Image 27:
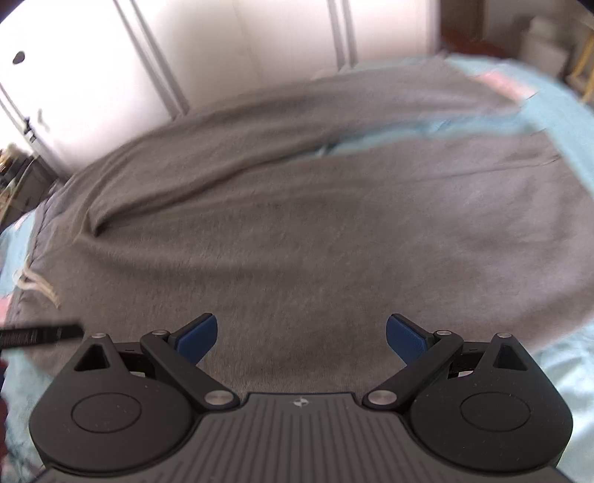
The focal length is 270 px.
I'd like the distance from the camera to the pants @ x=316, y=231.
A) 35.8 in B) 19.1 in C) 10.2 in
C) 10.2 in
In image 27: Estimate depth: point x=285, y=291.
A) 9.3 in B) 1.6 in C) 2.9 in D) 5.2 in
A) 9.3 in
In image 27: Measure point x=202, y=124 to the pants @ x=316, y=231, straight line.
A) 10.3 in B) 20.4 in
A) 10.3 in
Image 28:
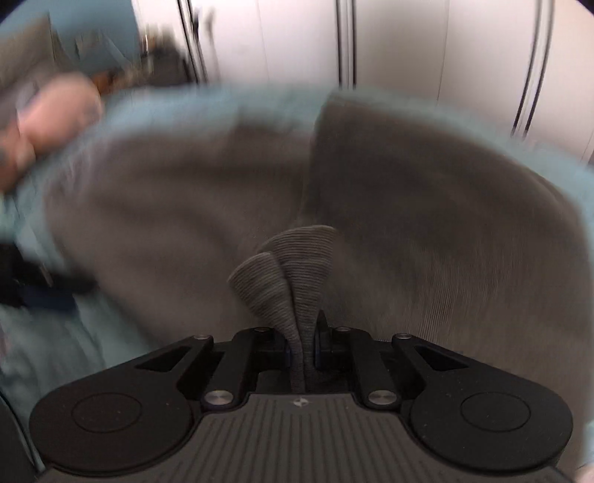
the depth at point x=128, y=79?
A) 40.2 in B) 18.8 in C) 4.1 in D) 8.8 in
A) 40.2 in
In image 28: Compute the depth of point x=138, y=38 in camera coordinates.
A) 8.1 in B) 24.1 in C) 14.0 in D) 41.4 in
D) 41.4 in
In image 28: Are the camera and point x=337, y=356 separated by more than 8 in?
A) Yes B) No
B) No
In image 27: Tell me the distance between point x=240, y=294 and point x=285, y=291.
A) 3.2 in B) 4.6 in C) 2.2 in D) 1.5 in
D) 1.5 in
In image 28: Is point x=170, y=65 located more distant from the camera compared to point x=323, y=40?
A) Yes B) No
A) Yes
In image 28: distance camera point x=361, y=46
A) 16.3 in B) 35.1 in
B) 35.1 in
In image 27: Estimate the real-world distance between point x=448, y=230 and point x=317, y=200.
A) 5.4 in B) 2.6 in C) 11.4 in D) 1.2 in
A) 5.4 in
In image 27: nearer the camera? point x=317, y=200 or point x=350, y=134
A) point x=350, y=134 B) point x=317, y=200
B) point x=317, y=200
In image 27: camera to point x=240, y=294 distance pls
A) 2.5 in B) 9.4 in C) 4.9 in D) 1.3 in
B) 9.4 in
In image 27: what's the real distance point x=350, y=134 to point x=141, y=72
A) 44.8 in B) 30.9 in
A) 44.8 in
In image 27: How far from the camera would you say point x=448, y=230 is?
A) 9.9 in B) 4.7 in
A) 9.9 in
